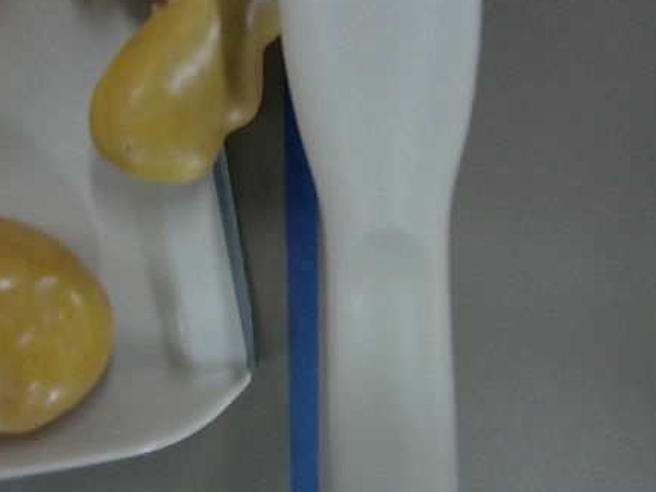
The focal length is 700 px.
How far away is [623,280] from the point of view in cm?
22.9

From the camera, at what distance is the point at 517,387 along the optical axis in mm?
241

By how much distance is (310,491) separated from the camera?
9.98 inches

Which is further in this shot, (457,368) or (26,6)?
(457,368)

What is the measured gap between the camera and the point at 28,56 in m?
0.208

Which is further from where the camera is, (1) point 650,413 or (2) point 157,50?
(1) point 650,413

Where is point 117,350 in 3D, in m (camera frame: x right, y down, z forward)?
(-0.070, 0.035, 0.236)

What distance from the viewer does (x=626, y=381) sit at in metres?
0.241

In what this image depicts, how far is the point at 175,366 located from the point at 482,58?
140 millimetres

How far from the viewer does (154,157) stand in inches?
7.39

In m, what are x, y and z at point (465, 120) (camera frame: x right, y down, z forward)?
(0.026, -0.023, 0.130)

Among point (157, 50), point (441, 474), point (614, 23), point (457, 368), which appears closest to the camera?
point (441, 474)

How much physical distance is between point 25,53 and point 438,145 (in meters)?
0.143

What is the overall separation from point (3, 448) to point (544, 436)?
174mm

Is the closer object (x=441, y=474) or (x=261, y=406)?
(x=441, y=474)

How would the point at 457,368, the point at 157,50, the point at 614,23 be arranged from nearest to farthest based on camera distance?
the point at 157,50, the point at 614,23, the point at 457,368

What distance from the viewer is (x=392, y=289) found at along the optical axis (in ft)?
0.412

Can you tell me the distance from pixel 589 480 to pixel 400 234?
17.2 centimetres

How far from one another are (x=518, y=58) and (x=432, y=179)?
0.327 feet

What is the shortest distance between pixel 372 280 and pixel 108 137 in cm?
9.6

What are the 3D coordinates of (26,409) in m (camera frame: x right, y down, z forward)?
(-0.080, 0.043, 0.188)

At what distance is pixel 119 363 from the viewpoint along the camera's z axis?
238 millimetres

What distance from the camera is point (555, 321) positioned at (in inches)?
9.21
